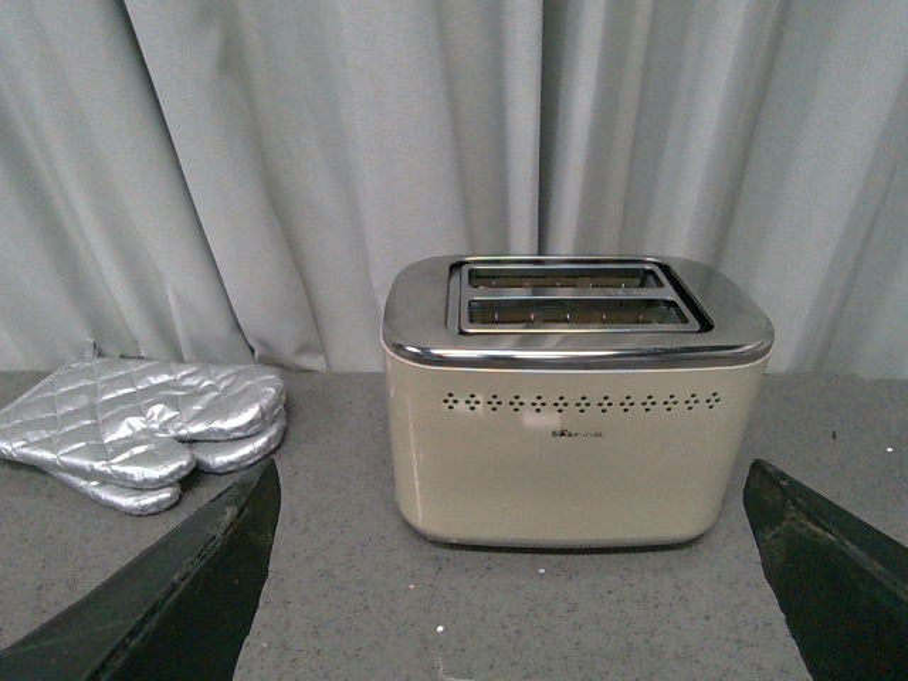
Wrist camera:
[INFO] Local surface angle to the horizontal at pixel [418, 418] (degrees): 88
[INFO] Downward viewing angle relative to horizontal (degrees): 30
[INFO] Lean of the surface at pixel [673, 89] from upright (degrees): 1
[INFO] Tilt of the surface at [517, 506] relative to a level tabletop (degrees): 88
